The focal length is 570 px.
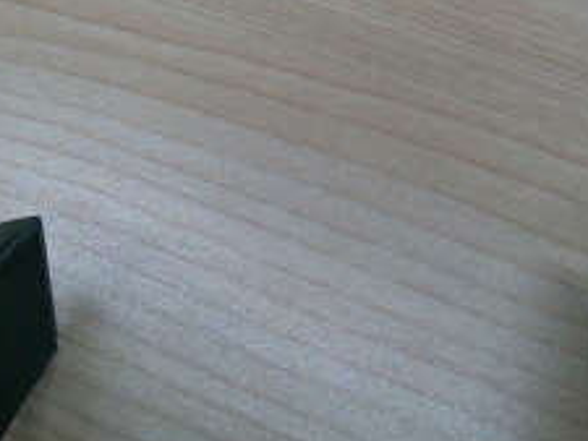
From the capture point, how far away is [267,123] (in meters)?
0.116

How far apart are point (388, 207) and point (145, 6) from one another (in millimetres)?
73

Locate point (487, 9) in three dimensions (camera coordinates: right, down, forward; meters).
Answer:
(0.045, -0.049, 0.130)

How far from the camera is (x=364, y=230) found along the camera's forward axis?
106 mm

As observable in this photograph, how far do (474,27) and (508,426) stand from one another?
85 millimetres

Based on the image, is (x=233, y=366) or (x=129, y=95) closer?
(x=233, y=366)

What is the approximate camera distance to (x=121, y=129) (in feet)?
0.375

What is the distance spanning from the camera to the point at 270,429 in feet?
0.301

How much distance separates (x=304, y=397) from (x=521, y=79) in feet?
0.265

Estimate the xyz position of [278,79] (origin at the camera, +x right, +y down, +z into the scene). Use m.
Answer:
(-0.003, -0.030, 0.120)

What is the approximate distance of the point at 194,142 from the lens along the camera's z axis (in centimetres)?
11.4

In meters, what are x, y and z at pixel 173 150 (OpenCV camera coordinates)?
(-0.024, -0.014, 0.113)

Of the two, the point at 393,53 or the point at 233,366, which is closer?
the point at 233,366

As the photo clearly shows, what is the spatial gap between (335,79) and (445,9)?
0.033m

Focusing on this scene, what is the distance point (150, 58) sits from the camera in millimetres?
122

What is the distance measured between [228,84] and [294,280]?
46mm

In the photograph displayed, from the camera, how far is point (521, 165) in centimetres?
11.3

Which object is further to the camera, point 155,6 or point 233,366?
point 155,6

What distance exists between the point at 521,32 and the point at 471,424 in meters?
0.086

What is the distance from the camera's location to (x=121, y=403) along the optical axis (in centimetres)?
9.3

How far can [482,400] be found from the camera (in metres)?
0.094
